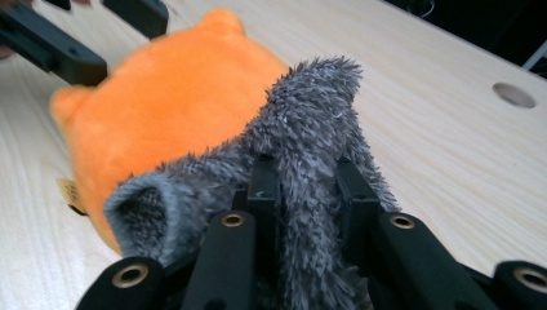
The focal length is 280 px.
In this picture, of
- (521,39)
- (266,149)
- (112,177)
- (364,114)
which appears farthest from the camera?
(521,39)

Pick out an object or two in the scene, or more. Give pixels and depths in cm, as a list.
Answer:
- fuzzy grey sock [303,141]: 8.8 cm

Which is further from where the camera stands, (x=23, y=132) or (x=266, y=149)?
(x=23, y=132)

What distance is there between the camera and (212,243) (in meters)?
0.060

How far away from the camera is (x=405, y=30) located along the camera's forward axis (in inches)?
16.67

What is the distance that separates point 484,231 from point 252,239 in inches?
8.69

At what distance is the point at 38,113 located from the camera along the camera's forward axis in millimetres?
226

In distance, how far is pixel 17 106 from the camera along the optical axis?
228 millimetres

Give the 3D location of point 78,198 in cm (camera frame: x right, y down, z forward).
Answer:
(-12.9, 2.9, 18.4)

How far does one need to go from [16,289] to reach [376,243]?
0.185 meters

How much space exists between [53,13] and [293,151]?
390 mm

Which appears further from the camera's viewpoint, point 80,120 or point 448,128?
point 448,128

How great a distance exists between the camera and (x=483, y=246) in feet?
0.652

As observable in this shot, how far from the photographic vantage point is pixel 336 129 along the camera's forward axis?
9.3 cm

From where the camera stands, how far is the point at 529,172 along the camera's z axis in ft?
0.833

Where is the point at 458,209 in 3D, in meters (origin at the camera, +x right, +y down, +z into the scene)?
(0.144, 0.043, 0.217)

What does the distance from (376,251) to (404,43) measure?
0.408 metres

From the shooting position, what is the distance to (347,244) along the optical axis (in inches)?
2.93
